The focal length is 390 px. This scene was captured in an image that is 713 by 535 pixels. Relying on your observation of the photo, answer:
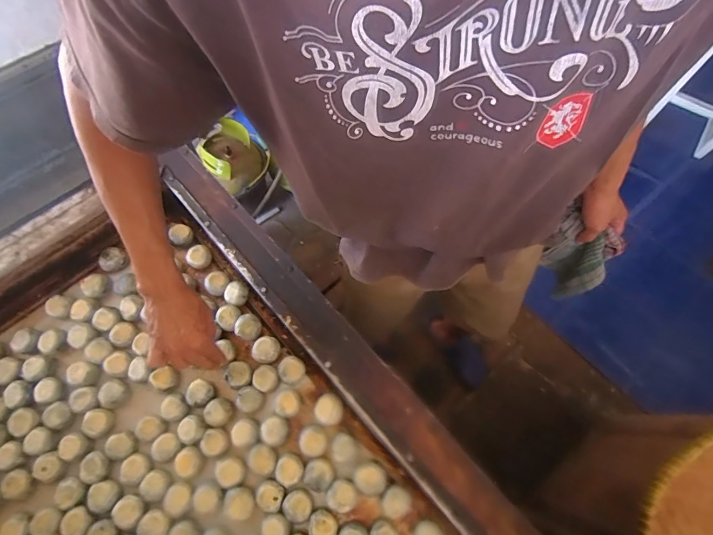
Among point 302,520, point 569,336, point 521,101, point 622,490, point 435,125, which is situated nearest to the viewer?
point 521,101

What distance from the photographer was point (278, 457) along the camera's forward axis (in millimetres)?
529

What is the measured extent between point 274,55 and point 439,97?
0.112 meters

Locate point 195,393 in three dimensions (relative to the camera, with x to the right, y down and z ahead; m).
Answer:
(-0.239, 0.188, 0.575)

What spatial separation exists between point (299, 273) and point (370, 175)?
0.937 ft

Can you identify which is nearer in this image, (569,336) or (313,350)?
(313,350)

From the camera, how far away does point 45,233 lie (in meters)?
0.626

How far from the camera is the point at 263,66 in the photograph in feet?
0.806

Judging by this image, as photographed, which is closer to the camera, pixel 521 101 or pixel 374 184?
pixel 521 101

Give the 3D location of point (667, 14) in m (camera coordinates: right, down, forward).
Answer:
(0.170, -0.139, 0.212)

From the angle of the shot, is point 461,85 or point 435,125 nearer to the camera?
point 461,85

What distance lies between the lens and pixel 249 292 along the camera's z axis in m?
0.640

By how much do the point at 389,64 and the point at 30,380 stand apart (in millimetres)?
695

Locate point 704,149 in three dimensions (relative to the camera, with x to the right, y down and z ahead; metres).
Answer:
(1.513, -0.511, 1.681)

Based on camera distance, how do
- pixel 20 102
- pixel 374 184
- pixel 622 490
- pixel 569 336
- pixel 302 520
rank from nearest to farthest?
pixel 374 184 < pixel 302 520 < pixel 20 102 < pixel 622 490 < pixel 569 336

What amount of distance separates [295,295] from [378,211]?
24.3 cm

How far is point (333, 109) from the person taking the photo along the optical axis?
27.5 cm

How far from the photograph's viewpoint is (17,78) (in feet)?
2.291

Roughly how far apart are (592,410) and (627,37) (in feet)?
4.344

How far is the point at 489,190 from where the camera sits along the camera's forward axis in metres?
0.321

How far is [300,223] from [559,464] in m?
1.282

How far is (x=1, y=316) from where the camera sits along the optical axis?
638 mm

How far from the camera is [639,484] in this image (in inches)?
35.02
